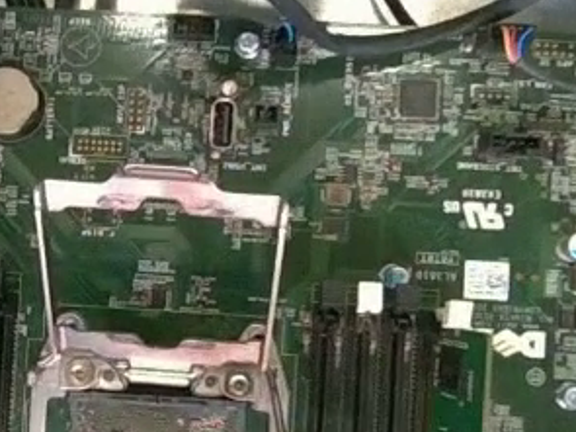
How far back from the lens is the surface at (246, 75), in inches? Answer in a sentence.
From the viewpoint of this photo, the surface at (246, 75) is 9 in away.
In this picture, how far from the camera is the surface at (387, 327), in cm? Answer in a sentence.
Seen from the camera, the surface at (387, 327) lies at a depth of 23 cm.
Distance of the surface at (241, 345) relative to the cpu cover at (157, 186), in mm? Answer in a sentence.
The vector from the cpu cover at (157, 186) to the surface at (241, 345) has a length of 53 mm.
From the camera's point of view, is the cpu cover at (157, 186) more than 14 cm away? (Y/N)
Y
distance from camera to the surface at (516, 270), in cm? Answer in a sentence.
From the viewpoint of this photo, the surface at (516, 270) is 24 cm away.
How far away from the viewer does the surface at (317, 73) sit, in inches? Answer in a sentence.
The range from the camera to the surface at (317, 73) is 9 in.
